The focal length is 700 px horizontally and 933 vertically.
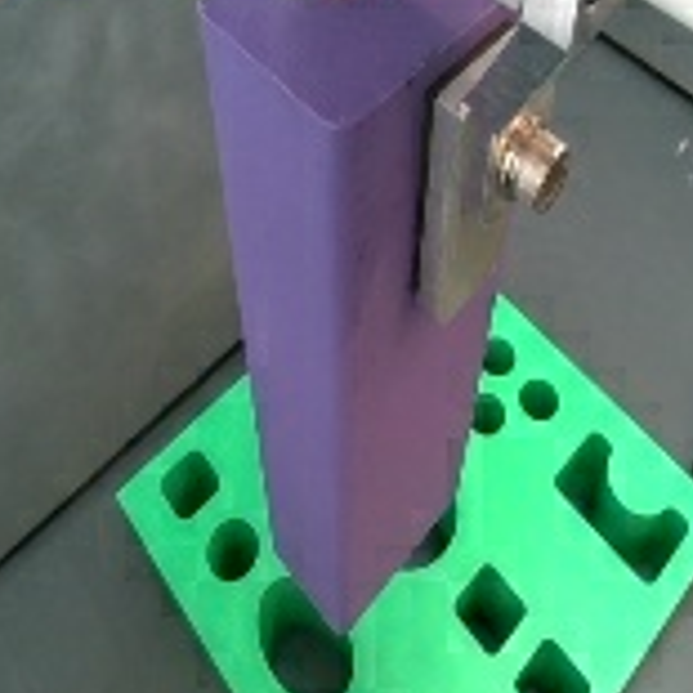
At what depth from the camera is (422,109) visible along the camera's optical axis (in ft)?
0.412

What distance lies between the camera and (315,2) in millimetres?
130

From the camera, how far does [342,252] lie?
130 mm

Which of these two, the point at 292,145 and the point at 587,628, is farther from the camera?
the point at 587,628

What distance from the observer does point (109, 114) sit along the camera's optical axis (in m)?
0.419

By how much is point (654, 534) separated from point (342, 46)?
1.052 ft

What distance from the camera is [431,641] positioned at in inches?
13.06

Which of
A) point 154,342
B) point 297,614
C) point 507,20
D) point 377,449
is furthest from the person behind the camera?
point 154,342

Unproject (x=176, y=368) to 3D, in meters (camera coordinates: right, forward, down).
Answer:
(-0.111, 0.460, 0.011)

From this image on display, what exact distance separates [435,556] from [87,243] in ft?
0.816

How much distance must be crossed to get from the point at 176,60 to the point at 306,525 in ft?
0.982

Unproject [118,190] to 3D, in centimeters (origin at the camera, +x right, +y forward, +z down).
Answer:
(-13.8, 42.7, -7.1)

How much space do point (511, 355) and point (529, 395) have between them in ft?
0.068

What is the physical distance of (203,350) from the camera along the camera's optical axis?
469mm

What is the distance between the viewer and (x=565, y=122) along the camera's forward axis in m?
0.580

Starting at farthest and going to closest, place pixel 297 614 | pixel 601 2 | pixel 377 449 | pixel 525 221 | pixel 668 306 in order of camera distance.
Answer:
pixel 525 221 > pixel 668 306 > pixel 297 614 > pixel 377 449 > pixel 601 2

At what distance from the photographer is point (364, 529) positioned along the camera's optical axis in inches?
8.03

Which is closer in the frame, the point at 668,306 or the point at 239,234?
the point at 239,234

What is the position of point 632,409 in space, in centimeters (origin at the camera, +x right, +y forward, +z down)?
(18.5, 44.7, 3.0)

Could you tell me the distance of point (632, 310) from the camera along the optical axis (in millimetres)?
484

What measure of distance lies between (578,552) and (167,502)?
0.215 metres

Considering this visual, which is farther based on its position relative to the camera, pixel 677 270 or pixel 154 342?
pixel 677 270

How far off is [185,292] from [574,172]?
1.018ft
